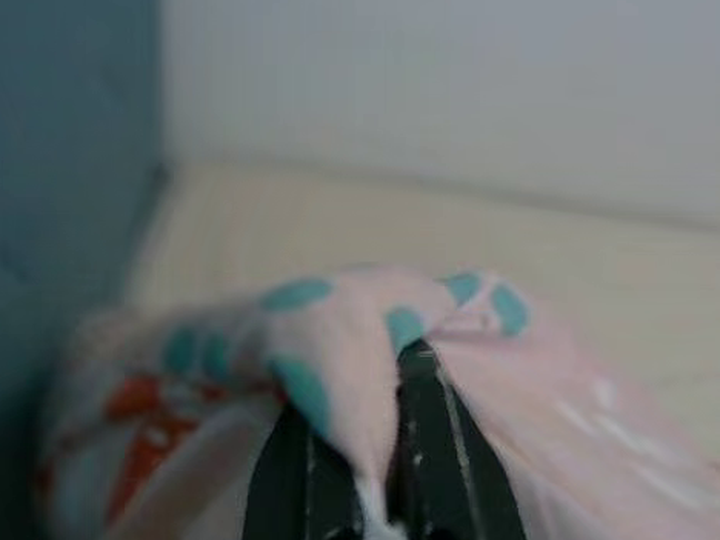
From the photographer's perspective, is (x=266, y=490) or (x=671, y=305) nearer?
(x=266, y=490)

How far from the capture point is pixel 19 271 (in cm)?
37.0

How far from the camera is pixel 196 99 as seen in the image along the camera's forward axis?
74.8cm

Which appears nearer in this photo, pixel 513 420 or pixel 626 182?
pixel 513 420

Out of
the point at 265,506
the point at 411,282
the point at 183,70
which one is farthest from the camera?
the point at 183,70

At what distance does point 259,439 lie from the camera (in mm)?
82

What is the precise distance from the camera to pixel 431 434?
0.08 m

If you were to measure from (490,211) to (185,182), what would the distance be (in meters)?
0.41

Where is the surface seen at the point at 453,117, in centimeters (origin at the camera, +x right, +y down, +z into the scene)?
(11.7, -19.3, 79.1)

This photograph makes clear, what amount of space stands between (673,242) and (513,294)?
0.88 m

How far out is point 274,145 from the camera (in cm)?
79.3

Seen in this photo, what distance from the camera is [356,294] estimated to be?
9.8 centimetres

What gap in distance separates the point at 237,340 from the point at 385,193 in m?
0.78

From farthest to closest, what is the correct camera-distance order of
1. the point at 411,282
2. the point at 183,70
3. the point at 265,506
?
the point at 183,70 > the point at 411,282 > the point at 265,506

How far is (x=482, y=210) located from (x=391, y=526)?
0.82 m

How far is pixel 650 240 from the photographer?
914 millimetres

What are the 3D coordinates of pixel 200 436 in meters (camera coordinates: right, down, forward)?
(-0.022, 0.023, 0.088)

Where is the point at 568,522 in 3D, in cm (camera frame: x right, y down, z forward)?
(3.4, 4.1, 10.8)

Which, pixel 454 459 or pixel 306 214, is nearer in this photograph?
pixel 454 459

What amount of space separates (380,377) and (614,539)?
54 millimetres

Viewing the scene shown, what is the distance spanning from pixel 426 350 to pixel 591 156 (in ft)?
2.63

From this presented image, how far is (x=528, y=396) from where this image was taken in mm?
128

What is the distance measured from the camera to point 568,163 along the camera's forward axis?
0.83m
